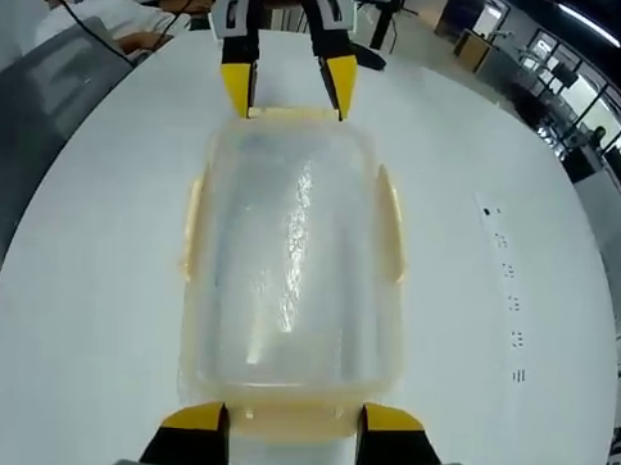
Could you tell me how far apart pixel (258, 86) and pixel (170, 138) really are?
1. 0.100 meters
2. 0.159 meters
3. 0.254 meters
2.
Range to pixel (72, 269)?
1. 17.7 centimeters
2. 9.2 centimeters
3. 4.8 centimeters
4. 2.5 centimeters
1.
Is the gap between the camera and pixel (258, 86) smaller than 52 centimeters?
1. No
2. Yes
2.
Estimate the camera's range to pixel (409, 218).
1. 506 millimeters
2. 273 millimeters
2.
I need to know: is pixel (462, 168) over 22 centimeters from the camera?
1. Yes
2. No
1.
